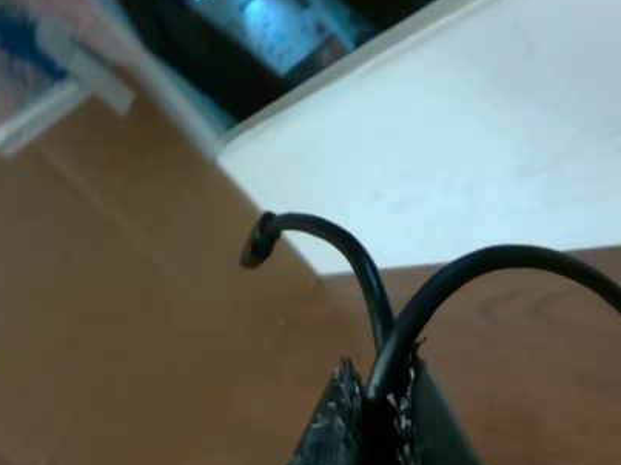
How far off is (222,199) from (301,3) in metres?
0.44

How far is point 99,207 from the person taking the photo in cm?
92.4

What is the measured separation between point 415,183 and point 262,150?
32.0 cm

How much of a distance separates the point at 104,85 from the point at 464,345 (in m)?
0.78

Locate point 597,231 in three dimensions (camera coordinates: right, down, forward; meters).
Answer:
(0.372, -0.001, 0.609)

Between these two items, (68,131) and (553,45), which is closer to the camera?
(553,45)

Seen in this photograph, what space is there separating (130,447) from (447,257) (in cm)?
64.1

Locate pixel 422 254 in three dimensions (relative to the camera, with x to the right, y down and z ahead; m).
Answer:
(0.200, 0.039, 0.869)

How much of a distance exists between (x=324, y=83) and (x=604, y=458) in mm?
589

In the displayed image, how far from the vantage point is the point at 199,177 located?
103.1cm

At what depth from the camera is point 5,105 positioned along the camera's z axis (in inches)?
34.15

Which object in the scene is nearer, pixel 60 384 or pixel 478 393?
pixel 478 393

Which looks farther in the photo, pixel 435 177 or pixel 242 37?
pixel 242 37

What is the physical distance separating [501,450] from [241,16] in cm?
74.3

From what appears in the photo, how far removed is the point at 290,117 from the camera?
83.4 cm

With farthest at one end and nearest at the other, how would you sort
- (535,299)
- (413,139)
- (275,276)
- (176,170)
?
(275,276) > (176,170) > (413,139) > (535,299)

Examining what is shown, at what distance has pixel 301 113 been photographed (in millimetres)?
808

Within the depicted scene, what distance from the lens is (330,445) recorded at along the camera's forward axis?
69 millimetres

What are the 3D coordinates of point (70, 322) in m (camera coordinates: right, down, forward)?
(-0.394, 0.149, 0.878)

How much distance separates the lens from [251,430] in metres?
0.86

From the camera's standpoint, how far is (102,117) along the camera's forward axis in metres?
0.94

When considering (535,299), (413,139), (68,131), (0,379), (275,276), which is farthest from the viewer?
(275,276)

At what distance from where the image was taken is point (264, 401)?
91.0cm
